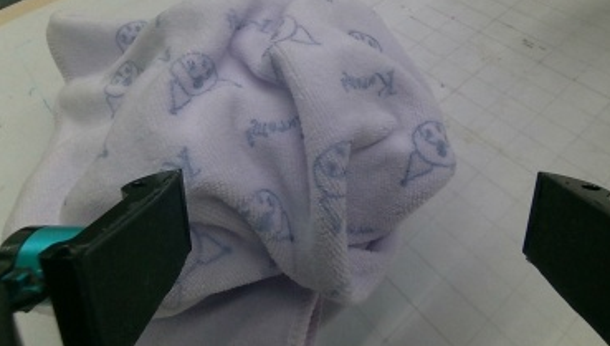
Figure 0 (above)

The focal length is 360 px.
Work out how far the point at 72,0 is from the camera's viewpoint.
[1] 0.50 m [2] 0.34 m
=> 2
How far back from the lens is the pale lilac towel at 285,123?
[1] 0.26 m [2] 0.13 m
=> 2
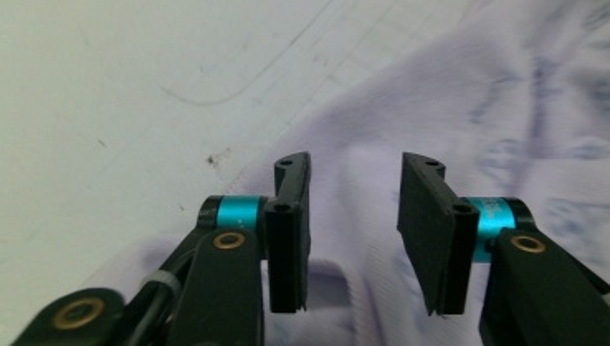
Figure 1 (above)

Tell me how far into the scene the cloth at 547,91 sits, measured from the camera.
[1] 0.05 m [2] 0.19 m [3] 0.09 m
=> 2
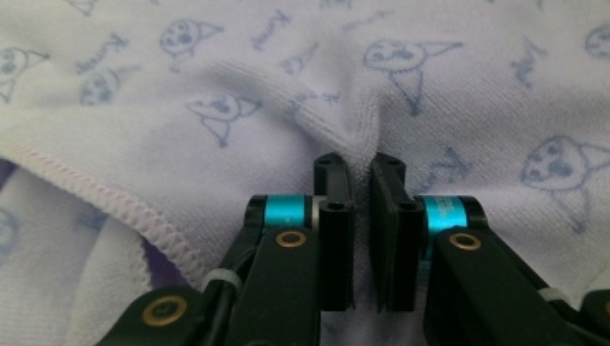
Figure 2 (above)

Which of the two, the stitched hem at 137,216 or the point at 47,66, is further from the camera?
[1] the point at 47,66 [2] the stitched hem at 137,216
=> 1
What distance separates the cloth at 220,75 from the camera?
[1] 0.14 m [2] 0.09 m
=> 1
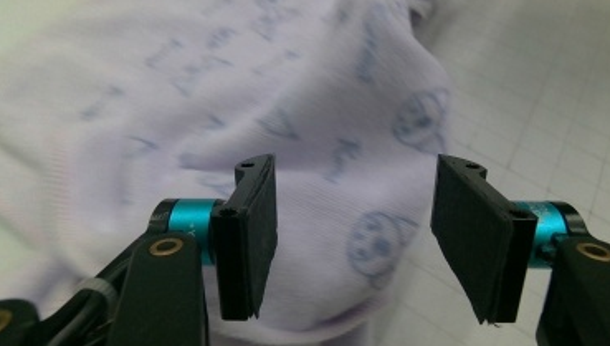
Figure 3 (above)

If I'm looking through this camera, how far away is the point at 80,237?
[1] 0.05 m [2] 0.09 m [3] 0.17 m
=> 3
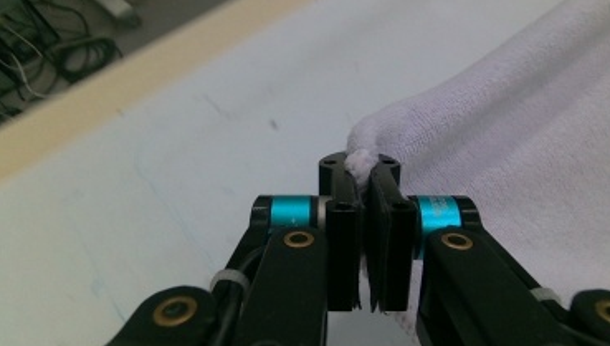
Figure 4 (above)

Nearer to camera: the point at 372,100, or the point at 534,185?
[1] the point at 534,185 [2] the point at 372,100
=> 1
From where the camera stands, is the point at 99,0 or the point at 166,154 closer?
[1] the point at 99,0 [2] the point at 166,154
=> 2
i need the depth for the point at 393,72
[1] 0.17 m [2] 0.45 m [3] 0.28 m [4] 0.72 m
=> 3
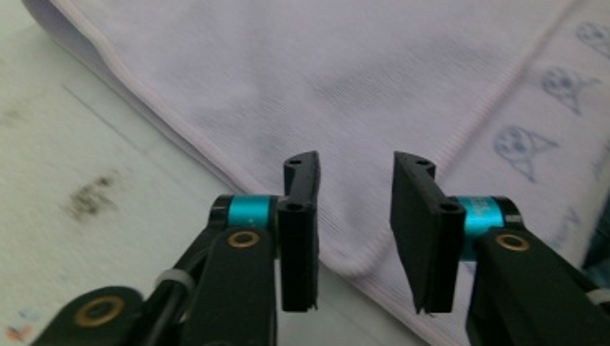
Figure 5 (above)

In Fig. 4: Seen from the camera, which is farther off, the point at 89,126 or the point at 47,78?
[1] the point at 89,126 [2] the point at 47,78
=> 2
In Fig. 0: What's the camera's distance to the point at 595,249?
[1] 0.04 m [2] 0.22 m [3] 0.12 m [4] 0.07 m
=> 4
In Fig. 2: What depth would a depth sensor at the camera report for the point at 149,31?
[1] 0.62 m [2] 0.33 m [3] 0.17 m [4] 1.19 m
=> 3
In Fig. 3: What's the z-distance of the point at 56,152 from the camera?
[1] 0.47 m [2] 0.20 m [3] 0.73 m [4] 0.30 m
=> 2
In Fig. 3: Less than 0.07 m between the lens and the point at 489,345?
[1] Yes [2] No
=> 2
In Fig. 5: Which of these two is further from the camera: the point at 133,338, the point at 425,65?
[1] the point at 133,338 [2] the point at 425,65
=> 2
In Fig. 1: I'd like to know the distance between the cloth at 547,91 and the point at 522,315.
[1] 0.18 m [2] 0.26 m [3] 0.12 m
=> 1
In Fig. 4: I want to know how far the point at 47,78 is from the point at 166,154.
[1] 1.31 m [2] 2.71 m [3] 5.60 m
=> 1
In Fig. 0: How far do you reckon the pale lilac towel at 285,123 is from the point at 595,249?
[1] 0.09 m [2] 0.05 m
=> 1
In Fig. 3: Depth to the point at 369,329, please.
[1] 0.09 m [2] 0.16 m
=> 2
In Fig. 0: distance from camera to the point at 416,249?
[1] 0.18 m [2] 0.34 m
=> 1
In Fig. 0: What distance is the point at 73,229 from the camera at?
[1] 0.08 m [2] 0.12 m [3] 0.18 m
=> 1
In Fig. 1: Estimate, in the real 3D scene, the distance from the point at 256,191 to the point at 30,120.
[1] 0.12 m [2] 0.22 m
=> 1
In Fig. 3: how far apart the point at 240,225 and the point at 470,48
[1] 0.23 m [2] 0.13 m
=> 1
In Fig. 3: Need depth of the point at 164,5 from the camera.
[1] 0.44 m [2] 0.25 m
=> 2
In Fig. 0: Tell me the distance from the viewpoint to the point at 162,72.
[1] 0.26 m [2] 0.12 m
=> 2
